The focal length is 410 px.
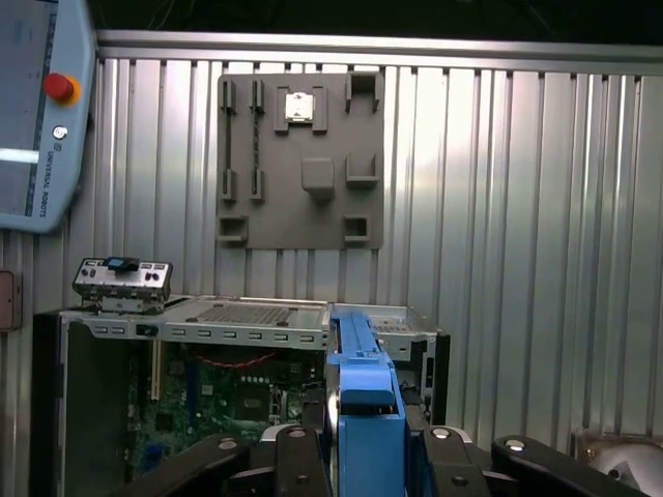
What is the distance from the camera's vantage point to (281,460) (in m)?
0.097

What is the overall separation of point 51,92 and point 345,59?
0.346 m

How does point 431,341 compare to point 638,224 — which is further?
point 638,224

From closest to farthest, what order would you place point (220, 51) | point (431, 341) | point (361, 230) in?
point (431, 341) < point (361, 230) < point (220, 51)

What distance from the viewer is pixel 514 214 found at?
509mm

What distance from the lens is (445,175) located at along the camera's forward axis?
1.673 feet

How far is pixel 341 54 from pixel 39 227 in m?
0.424

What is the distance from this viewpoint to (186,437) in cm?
50.4

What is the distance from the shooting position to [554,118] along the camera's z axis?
1.663 feet

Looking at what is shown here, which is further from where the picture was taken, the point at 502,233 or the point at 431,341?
the point at 502,233

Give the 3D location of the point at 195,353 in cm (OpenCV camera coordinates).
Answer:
(-16.5, 12.1, 49.5)

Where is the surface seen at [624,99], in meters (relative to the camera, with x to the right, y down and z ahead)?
(0.365, -0.192, 0.505)

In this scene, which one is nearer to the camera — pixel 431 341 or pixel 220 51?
pixel 431 341

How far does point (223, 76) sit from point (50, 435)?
0.422 metres

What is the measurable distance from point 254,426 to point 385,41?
1.654ft

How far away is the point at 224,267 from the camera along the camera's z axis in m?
0.517

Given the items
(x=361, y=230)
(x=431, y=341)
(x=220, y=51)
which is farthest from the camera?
(x=220, y=51)

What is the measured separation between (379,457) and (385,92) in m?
0.470

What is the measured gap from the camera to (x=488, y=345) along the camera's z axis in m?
0.511

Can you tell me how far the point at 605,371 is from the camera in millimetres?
507

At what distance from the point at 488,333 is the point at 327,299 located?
205 mm

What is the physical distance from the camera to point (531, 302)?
509mm

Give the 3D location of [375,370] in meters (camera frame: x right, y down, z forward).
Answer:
(0.015, 0.039, 0.139)
